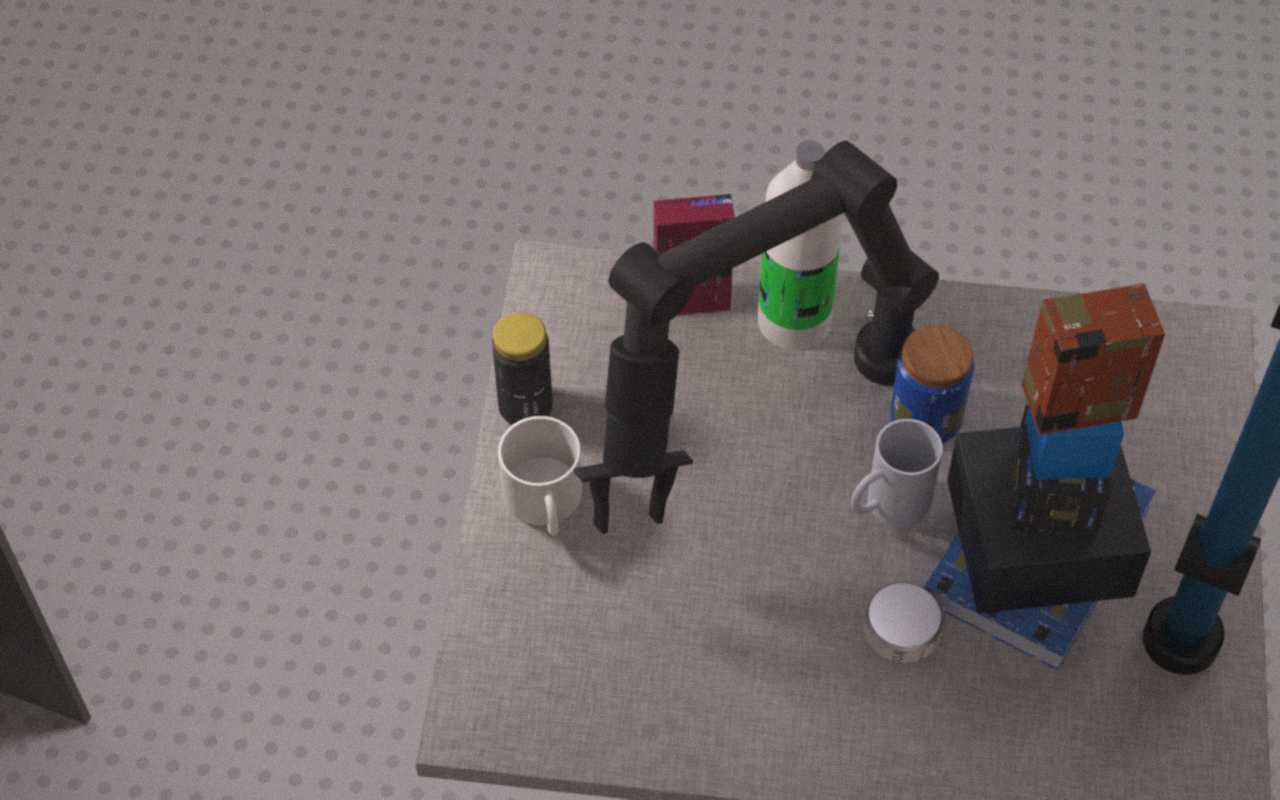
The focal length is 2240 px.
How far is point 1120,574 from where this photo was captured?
2374 millimetres

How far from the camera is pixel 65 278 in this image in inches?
150.51

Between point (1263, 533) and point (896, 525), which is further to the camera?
point (1263, 533)

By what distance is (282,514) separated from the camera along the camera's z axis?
356.1 cm

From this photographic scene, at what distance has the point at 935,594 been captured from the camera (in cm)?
243.6

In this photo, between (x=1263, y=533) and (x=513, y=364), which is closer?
(x=513, y=364)

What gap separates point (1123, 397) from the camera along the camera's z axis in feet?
7.17

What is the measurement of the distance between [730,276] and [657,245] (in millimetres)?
112

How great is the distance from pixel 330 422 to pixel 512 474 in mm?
1171

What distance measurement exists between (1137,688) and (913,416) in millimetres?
389

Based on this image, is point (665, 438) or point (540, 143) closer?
point (665, 438)

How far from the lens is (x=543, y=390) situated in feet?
8.32

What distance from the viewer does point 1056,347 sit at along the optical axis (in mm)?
2110

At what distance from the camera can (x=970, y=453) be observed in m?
2.41

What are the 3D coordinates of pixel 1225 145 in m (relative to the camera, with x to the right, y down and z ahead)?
(1.042, -0.453, 3.980)

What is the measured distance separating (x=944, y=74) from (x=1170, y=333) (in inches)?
59.45

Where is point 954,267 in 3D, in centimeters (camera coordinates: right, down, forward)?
(53.9, -22.7, 383.1)

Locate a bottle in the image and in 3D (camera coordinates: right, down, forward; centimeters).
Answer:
(799, 268), at (17.9, -14.8, 251.3)
